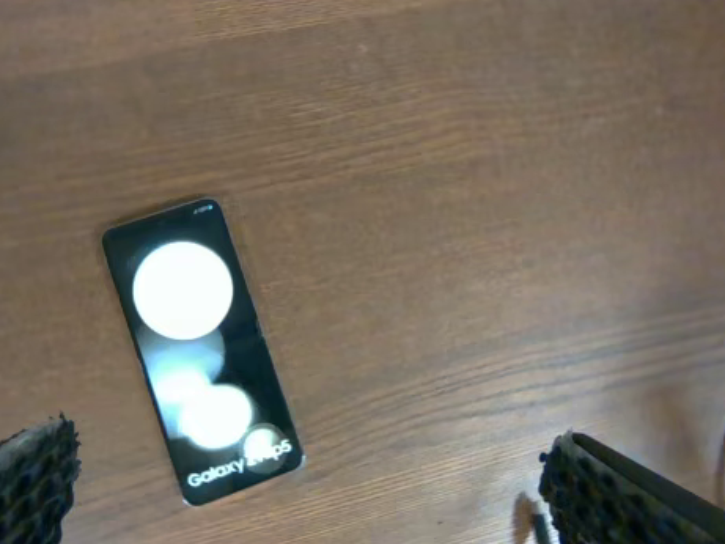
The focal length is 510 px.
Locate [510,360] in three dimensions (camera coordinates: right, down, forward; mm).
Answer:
(91, 55, 325)

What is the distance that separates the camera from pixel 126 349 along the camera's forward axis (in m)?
0.28

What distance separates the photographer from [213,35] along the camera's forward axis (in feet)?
1.04

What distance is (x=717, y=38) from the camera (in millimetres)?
385

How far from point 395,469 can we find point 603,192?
22.5cm

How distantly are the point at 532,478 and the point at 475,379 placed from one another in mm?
69

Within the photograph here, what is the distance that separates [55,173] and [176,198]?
0.07 metres

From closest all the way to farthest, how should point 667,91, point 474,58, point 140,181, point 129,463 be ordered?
point 129,463, point 140,181, point 474,58, point 667,91

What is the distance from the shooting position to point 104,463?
0.27 metres

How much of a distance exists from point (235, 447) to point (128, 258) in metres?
0.12

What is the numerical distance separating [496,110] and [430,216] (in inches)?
3.41

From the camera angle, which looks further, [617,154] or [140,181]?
[617,154]

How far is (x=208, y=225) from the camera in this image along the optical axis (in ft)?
0.97

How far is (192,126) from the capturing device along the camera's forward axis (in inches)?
12.08

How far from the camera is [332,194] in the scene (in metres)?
0.32

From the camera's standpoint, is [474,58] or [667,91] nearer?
[474,58]

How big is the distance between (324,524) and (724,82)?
40.5cm

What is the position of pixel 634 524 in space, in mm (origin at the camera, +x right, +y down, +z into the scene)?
(40, 37, 77)

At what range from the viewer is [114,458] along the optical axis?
10.81 inches

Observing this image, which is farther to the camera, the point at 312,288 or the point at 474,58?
the point at 474,58

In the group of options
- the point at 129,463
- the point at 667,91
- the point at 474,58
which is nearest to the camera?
the point at 129,463

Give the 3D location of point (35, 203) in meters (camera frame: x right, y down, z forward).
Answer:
(-0.192, -0.040, 0.284)

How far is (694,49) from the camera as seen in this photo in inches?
14.98
